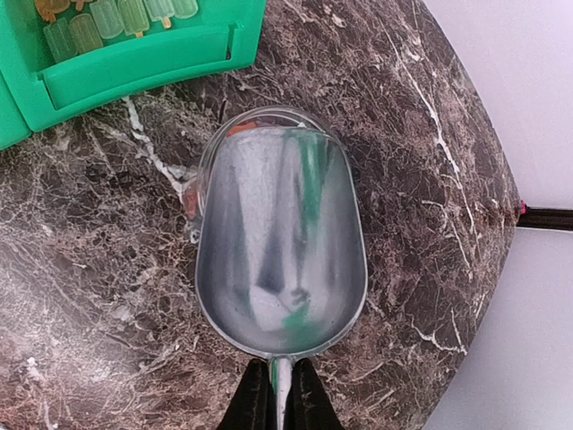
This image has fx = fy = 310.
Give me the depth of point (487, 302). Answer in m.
0.389 metres.
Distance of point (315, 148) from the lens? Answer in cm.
12.9 centimetres.
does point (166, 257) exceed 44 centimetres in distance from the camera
No.
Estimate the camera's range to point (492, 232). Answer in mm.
381 millimetres.
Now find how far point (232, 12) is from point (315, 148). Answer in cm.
8.4 centimetres.
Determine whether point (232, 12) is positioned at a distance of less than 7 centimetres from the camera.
No.
